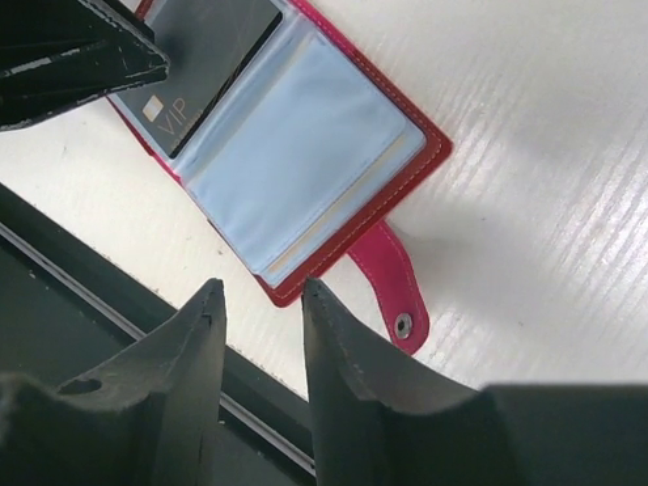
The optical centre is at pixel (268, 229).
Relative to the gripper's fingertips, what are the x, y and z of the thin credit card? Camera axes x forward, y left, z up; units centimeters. (8.2, 2.2, 11.3)
